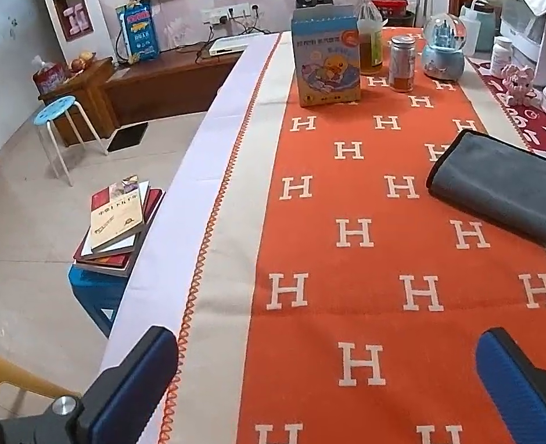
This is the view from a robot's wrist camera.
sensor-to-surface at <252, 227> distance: 0.47 m
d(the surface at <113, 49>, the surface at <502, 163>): 2.67 m
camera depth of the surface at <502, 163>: 0.46 m
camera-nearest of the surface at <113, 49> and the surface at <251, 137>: the surface at <251, 137>
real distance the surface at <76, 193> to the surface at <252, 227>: 1.90 m
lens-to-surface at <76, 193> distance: 1.95 m
